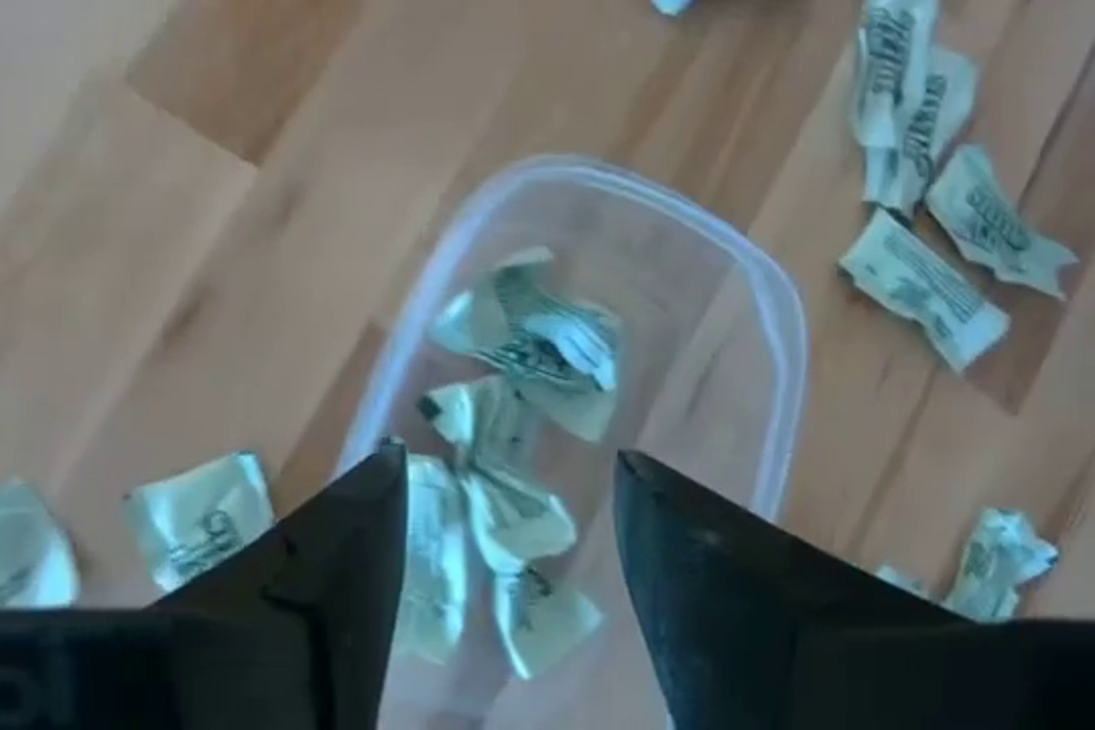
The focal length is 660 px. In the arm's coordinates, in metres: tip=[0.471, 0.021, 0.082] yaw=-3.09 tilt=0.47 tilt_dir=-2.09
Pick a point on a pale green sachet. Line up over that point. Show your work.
Pale green sachet: at (200, 515)
Spot straight below the gripper: (435, 453)
Offset right in the picture: about -0.059 m
Offset up in the picture: about -0.015 m
Picture right, in the arm's axes = (cos(yaw), sin(yaw)) = (cos(-3.09), sin(-3.09)) = (-0.999, -0.052)
Picture up, in the arm's axes = (-sin(yaw), cos(yaw)) = (0.052, -0.999)
Move = offset right * picture right + offset up * picture up = -0.059 * (-0.999, -0.052) + (-0.015) * (0.052, -0.999) = (0.058, 0.018) m
Target = tip + move = (0.471, 0.021) + (0.058, 0.018) = (0.529, 0.039) m
Length of the move = sqrt(0.058^2 + 0.018^2) = 0.061 m
Lined up already (within 0.02 m)? 0.061 >= 0.02, so no
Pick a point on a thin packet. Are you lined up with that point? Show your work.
Thin packet: at (898, 271)
Spot straight below the gripper: (435, 453)
Offset right in the picture: about 0.158 m
Offset up in the picture: about 0.054 m
Picture right, in the arm's axes = (cos(yaw), sin(yaw)) = (cos(-3.09), sin(-3.09)) = (-0.999, -0.052)
Picture up, in the arm's axes = (-sin(yaw), cos(yaw)) = (0.052, -0.999)
Move = offset right * picture right + offset up * picture up = 0.158 * (-0.999, -0.052) + 0.054 * (0.052, -0.999) = (-0.155, -0.062) m
Target = tip + move = (0.471, 0.021) + (-0.155, -0.062) = (0.316, -0.041) m
Length of the move = sqrt((-0.155)^2 + (-0.062)^2) = 0.167 m
Lined up (within 0.02 m)? 0.167 >= 0.02, so no
